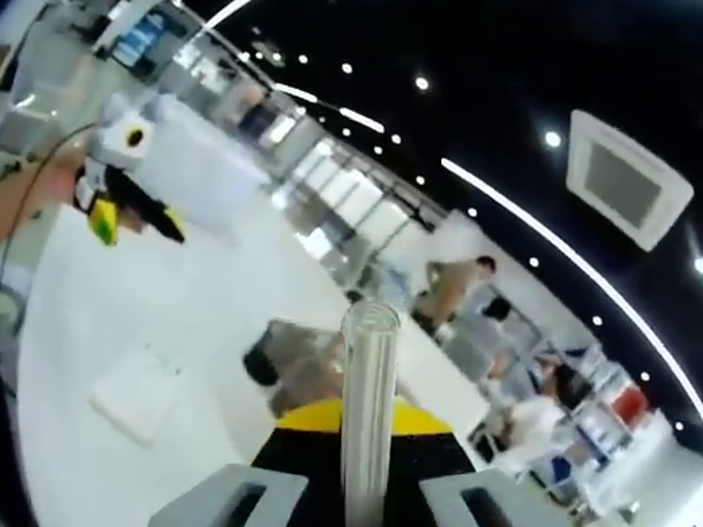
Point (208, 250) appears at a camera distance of 70.9 cm.
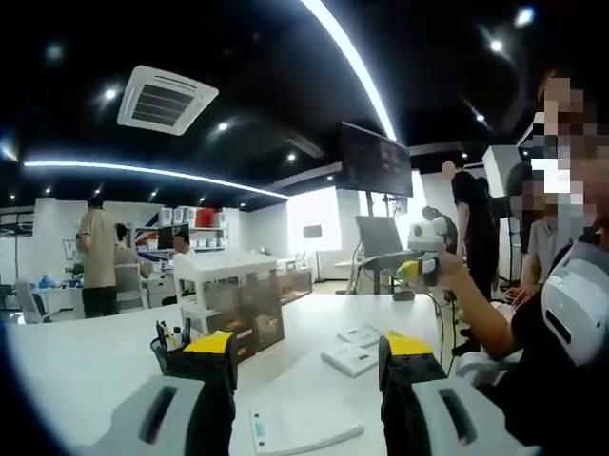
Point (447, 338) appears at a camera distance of 152.5 cm.
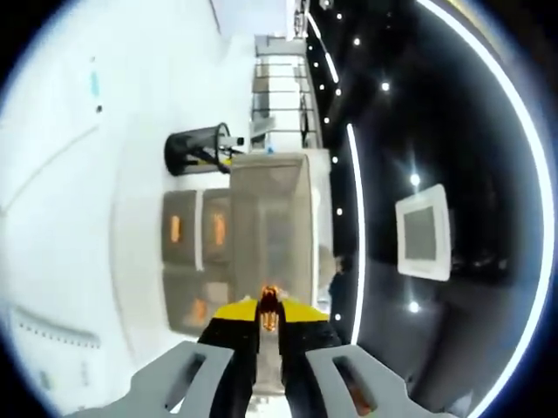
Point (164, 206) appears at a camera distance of 23.8 cm.
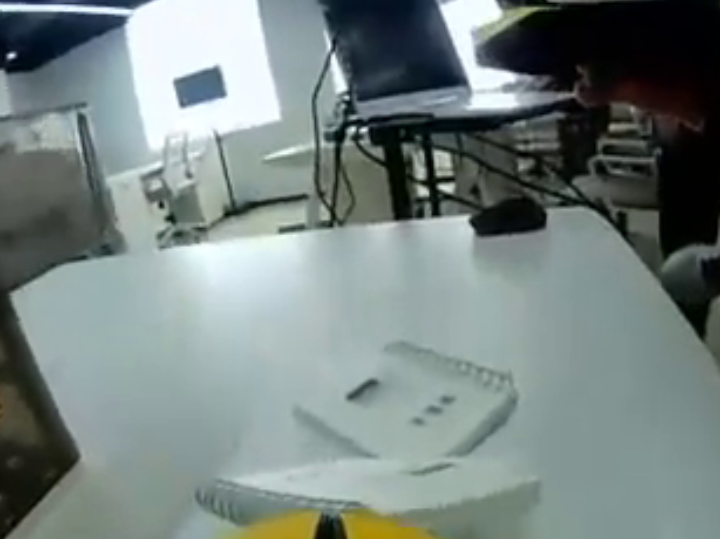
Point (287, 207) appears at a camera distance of 452.9 cm.
